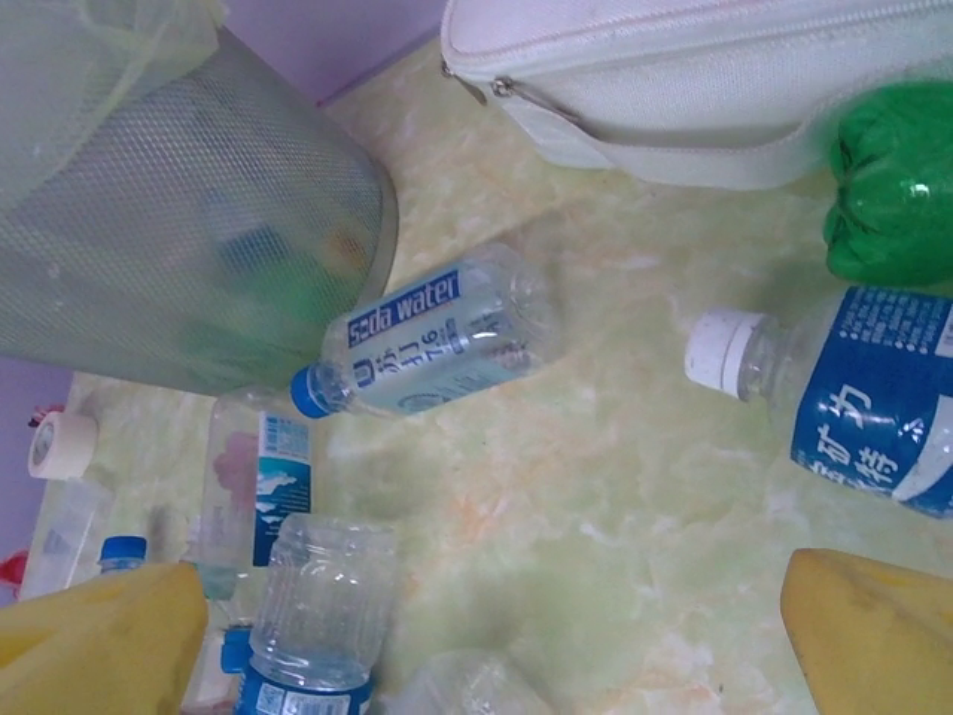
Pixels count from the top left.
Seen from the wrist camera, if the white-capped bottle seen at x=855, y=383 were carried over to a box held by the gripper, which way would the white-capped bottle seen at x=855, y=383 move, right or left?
left
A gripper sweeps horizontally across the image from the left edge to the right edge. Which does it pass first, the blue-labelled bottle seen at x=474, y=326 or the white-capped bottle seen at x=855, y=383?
the blue-labelled bottle
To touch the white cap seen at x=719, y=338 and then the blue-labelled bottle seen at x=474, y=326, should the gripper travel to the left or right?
left
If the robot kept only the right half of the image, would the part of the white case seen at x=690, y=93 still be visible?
yes
